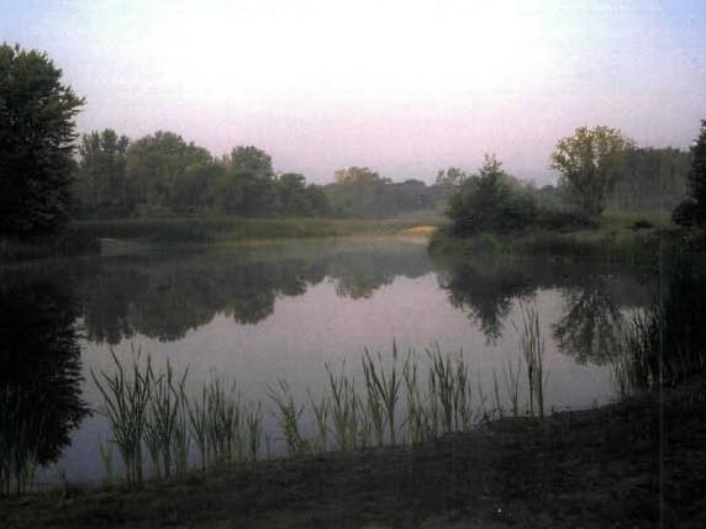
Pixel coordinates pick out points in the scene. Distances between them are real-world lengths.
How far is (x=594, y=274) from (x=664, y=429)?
18.9 m

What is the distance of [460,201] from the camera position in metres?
42.6

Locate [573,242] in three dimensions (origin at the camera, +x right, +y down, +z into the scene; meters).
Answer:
(9.73, -0.98, 30.98)

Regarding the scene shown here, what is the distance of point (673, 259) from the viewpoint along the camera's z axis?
11.2 m

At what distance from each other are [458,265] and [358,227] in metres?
48.8

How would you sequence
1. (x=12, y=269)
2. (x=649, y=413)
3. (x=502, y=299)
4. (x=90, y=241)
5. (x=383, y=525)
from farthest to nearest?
1. (x=90, y=241)
2. (x=12, y=269)
3. (x=502, y=299)
4. (x=649, y=413)
5. (x=383, y=525)

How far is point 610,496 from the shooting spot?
4.15m

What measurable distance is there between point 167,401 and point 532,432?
301cm

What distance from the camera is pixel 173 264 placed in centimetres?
3312

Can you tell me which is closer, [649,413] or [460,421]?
[649,413]

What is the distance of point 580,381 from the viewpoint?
8974 millimetres

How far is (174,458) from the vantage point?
19.6 feet

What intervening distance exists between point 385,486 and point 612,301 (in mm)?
13410

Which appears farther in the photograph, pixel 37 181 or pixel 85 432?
pixel 37 181

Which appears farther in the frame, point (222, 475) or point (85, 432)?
point (85, 432)

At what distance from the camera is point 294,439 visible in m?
6.15

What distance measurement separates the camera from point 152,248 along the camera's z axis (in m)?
50.6

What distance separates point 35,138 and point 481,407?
29.8 m

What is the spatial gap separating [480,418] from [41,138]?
30.3m

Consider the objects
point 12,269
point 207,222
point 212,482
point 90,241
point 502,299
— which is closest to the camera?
point 212,482

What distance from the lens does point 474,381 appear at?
8757 mm

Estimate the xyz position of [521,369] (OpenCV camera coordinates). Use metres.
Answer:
(2.31, 1.44, 9.61)

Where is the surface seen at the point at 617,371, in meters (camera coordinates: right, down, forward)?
(3.09, 1.25, 8.18)
